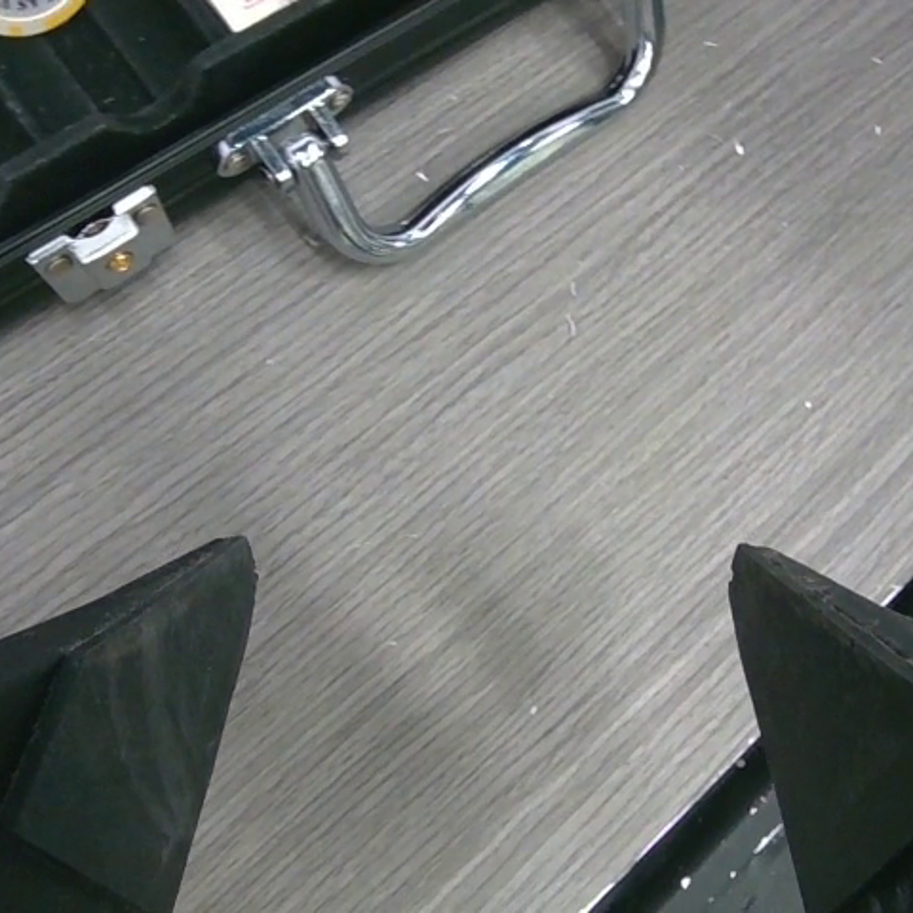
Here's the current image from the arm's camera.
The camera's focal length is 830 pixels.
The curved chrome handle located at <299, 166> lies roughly ten centimetres from the fingertips.
